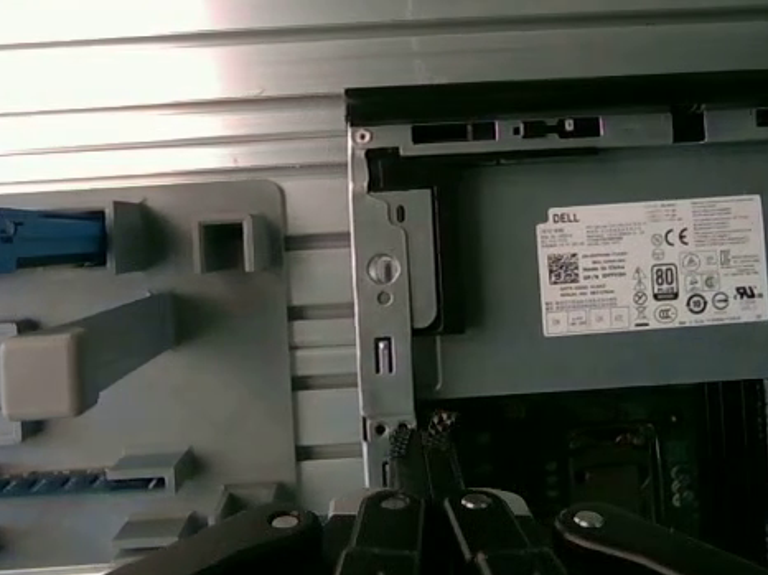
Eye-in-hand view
Q: Determine the length of the white sticker at pixel column 666, row 264. Use centimetres. Answer in JSON.
A: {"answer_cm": 7.7}
Q: Determine the physical width of the white sticker at pixel column 666, row 264. Use centimetres. Answer in JSON.
A: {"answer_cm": 4.1}
